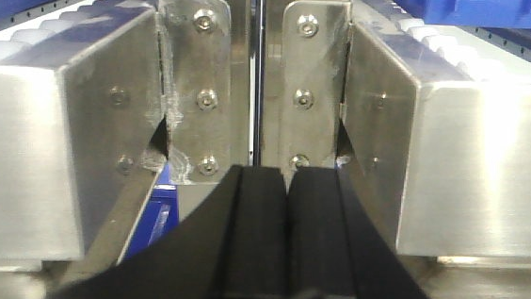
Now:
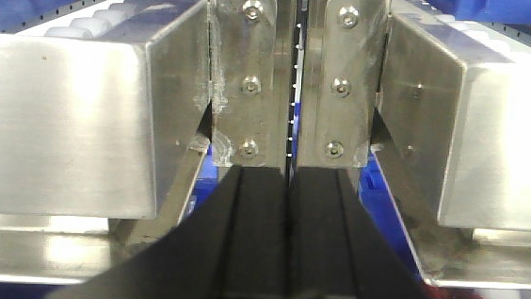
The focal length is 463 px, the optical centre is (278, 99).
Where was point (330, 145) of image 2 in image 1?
[295, 159]
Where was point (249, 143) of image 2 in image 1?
[209, 160]
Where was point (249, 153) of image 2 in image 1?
[209, 169]
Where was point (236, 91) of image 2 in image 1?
[192, 105]
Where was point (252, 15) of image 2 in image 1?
[205, 25]
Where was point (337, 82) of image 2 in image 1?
[299, 93]
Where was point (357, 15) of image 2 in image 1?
[316, 24]
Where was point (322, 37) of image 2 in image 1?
[281, 46]
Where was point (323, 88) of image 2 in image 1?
[284, 100]
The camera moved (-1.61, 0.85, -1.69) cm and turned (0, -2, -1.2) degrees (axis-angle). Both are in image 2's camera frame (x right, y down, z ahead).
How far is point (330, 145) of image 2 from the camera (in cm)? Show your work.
In image 1: (295, 159)
Lens distortion: small
Without the rotation = (295, 159) rotated by (0, 2, 1.2) degrees = (310, 160)
Shift in x = 310 − 330 = -20 px
Pixels from centre = 310 − 278 = 32 px
Depth = (focal length × move right − pixels from centre × move ahead) / shift = (463 × (-1.61) − 32 × (-1.69)) / (-20) = (-745.43 − (-54.08)) / (-20) = -691.35 / (-20) = 34.6 cm
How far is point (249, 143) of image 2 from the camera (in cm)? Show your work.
In image 1: (209, 160)
Lens distortion: small
Without the rotation = (209, 160) rotated by (0, 2, 1.2) degrees = (224, 158)
Shift in x = 224 − 249 = -25 px
Pixels from centre = 224 − 278 = -54 px
Depth = (focal length × move right − pixels from centre × move ahead) / shift = (463 × (-1.61) − (-54) × (-1.69)) / (-25) = (-745.43 − 91.26) / (-25) = -836.69 / (-25) = 33.5 cm
